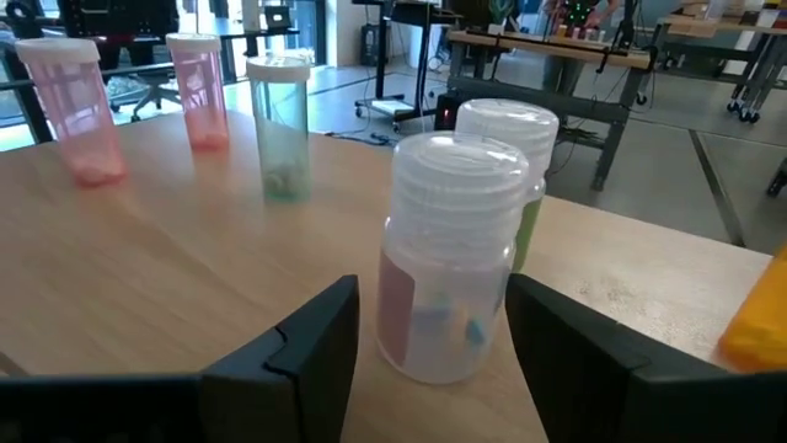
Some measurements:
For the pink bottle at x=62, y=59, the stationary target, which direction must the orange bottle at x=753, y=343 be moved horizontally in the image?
Left.
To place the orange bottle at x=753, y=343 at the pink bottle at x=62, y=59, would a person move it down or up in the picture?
Up.
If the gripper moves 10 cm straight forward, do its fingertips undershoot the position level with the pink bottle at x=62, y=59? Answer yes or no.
No.
